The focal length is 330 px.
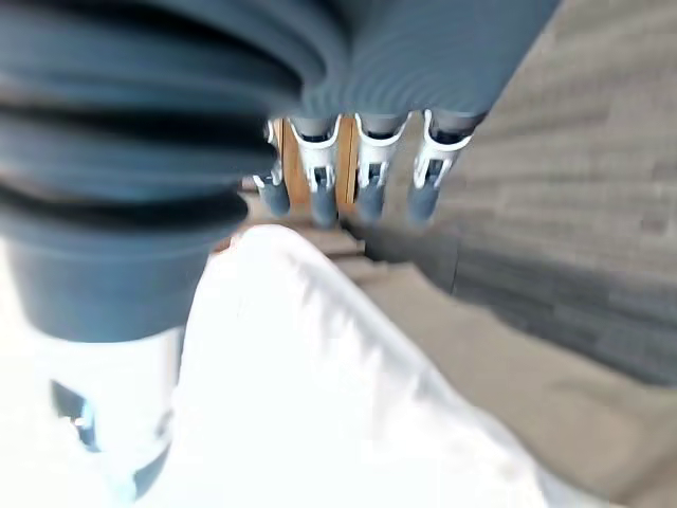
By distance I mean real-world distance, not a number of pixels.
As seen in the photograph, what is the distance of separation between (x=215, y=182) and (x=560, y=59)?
3.109ft

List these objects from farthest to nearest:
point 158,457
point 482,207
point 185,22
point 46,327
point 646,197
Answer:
point 482,207 > point 646,197 > point 158,457 > point 46,327 > point 185,22

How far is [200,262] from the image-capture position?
0.08 meters

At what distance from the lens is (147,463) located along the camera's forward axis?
139 millimetres

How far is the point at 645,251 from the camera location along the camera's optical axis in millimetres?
599

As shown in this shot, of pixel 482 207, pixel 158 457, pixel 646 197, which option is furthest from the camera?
pixel 482 207

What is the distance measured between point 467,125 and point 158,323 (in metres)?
0.10

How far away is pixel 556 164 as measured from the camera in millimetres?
733

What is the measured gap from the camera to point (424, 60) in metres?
0.07

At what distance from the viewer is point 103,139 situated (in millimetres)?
49

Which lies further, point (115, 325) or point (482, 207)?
point (482, 207)

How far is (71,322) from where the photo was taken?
0.238ft

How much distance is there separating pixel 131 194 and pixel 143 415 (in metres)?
0.09

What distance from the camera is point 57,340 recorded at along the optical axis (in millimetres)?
77

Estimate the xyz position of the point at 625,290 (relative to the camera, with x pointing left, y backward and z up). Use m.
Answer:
(-0.570, -0.628, -0.038)

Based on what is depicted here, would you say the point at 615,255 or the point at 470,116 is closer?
the point at 470,116

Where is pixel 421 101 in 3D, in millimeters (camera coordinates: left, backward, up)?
(-23, -77, 39)

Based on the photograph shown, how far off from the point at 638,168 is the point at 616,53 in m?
0.23

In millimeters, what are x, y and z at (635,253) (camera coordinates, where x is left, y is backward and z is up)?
(-577, -615, 31)

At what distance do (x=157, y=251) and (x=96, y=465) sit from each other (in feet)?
0.39

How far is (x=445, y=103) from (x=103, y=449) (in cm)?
16.1

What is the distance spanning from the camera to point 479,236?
907 millimetres

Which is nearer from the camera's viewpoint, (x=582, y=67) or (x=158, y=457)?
(x=158, y=457)
